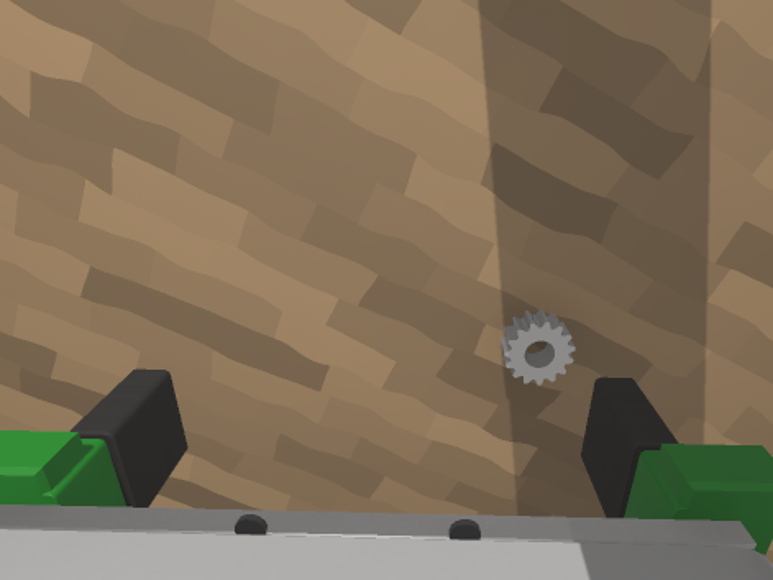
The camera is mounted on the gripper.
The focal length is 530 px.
[request] Shift the hand to face the surface at (611, 278): how much over and up or down?
[1] left by 0.08 m / up by 0.01 m
[2] right by 0.08 m / up by 0.01 m
[reply] 2
[request] Looking through the wrist camera, do I go up or down to face the surface at (570, 250) head-on?
[1] down
[2] up
[reply] 2
[request] The surface at (250, 163): lateral and vertical shift needed to align the TCP?
[1] right by 0.05 m / down by 0.05 m
[2] left by 0.05 m / up by 0.05 m
[3] left by 0.05 m / down by 0.05 m
[4] right by 0.05 m / up by 0.05 m
[reply] 2
[request] What is the distance that the fingertips are from the gear near (542, 359)?
[1] 0.14 m
[2] 0.10 m
[3] 0.20 m
[reply] 2
[request] Need the left-right offset of the surface at (570, 250) wrt the fingertips.
[1] right by 0.06 m
[2] left by 0.06 m
[reply] 1
[request] Say the depth of the surface at (611, 278).
[1] 0.11 m
[2] 0.20 m
[reply] 2
